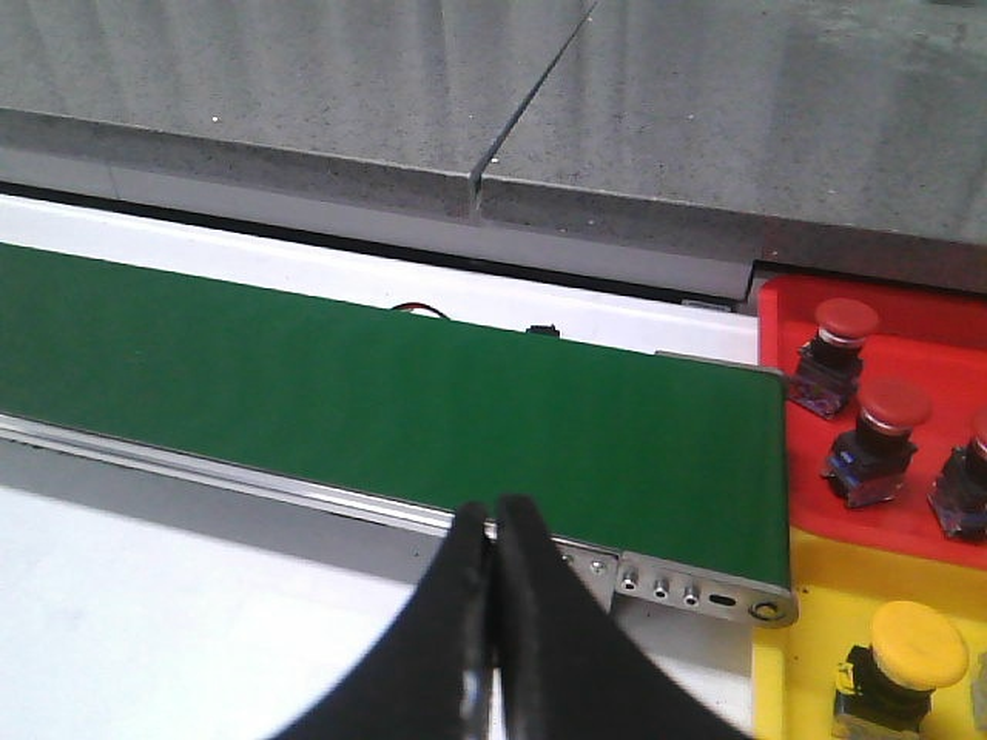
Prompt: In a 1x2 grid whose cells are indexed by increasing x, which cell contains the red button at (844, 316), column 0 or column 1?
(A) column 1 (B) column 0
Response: A

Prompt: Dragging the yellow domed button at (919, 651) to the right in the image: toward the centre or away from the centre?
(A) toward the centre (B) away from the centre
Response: B

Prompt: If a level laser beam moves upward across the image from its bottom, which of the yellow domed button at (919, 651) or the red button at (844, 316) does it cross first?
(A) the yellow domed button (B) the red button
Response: A

